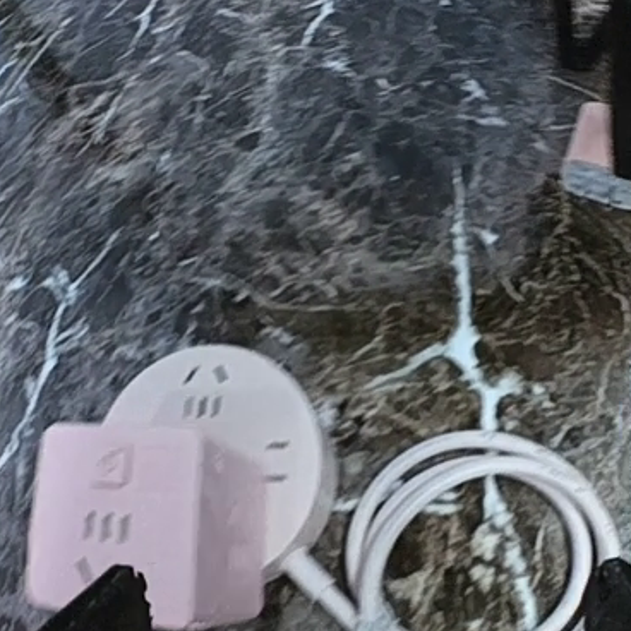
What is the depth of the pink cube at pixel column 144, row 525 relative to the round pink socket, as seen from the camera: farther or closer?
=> closer
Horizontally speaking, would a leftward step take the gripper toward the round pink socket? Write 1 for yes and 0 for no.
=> 1
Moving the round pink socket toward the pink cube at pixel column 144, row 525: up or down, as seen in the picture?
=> down
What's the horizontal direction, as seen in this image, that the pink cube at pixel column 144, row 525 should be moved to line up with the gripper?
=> right
